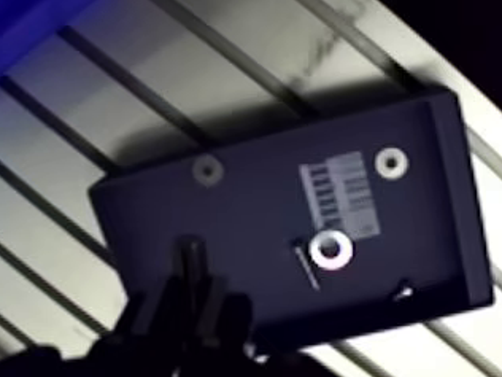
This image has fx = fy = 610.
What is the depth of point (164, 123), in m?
0.34
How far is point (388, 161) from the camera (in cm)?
33.9
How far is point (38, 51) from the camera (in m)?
0.33
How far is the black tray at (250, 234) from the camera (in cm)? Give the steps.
Real span ≈ 21.1 cm
Edges: (125, 287), (475, 194)
Span in pixels = √((475 − 125)² + (287 − 194)²) = 362 px
Distance = focal length × real span / span in pixels = 610 × 21.1 / 362 = 35.6 cm
